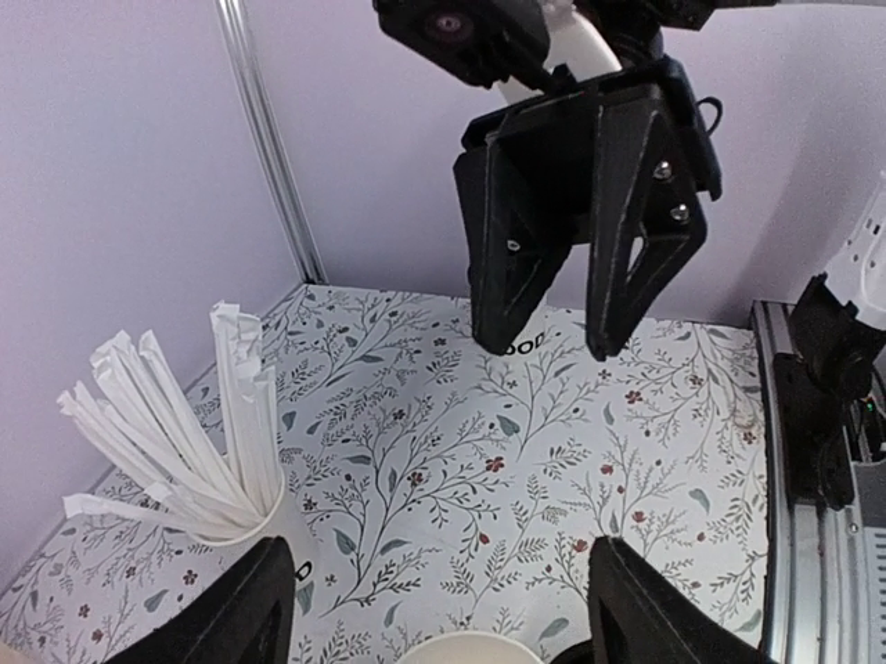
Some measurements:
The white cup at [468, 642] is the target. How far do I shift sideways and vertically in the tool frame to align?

right: 1.5 cm, down: 15.0 cm

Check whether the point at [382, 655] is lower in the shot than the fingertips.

yes

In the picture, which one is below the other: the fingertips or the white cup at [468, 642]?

the white cup at [468, 642]

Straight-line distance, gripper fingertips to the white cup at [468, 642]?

16.1 cm

